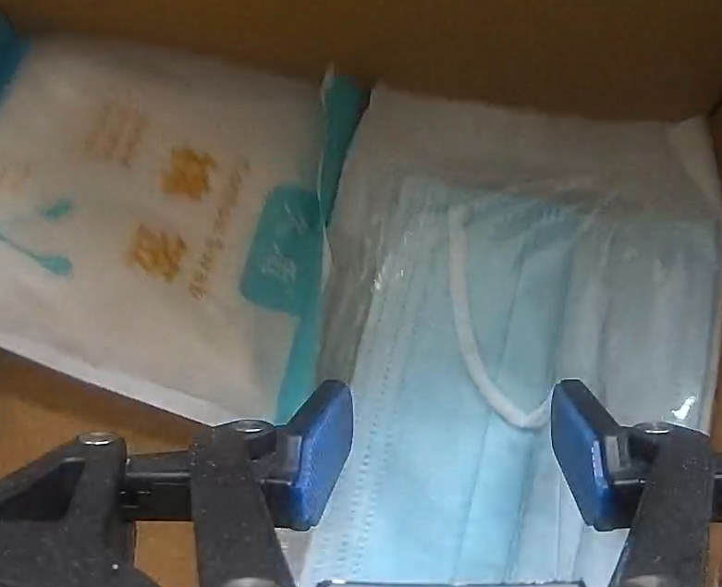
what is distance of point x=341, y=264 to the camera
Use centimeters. approx. 19.0 cm
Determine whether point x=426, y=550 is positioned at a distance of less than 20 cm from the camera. yes
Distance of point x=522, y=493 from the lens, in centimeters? approx. 16.3 cm
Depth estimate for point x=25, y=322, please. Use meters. approx. 0.178 m
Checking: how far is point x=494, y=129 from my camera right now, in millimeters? approx. 200 mm
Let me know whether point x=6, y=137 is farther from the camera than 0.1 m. yes
